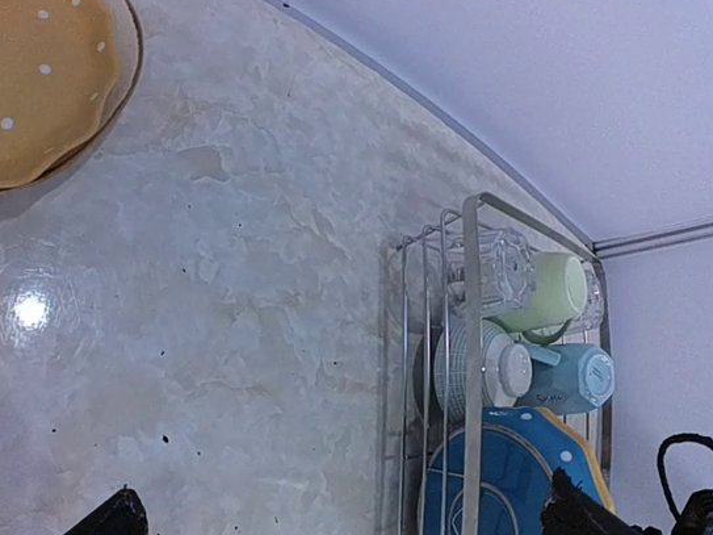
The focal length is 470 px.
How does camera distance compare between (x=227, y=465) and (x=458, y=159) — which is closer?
(x=227, y=465)

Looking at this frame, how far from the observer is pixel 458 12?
0.419 m

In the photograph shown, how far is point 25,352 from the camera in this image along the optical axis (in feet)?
0.707

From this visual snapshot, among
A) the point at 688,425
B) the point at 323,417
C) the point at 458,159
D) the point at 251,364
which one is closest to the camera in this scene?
the point at 251,364

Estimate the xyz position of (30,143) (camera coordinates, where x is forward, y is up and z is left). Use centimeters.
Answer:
(20.7, 7.1, 18.0)

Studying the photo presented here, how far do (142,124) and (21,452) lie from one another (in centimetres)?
22.8

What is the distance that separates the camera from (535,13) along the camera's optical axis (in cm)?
40.3

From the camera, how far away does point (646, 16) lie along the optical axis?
365 mm

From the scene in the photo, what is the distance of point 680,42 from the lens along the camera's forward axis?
380 mm

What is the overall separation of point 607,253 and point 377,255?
27.60 inches

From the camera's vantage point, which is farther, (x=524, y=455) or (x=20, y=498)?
(x=524, y=455)

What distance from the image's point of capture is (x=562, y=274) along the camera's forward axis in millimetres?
406

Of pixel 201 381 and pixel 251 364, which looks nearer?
pixel 201 381

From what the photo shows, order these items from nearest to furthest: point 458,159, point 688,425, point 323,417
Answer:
point 323,417 < point 458,159 < point 688,425

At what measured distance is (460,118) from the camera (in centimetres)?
59.3

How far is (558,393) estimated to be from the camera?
1.365 feet

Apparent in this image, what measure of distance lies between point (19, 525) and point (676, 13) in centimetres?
68.3

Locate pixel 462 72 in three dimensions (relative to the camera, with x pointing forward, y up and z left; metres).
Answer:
(0.509, 0.230, -0.127)

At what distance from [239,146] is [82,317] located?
0.174 meters

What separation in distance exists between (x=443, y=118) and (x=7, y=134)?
0.496 m

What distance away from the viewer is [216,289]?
309 millimetres

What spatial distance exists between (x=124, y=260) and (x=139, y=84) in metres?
0.131

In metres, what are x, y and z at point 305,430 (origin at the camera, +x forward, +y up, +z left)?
(0.335, -0.123, 0.038)
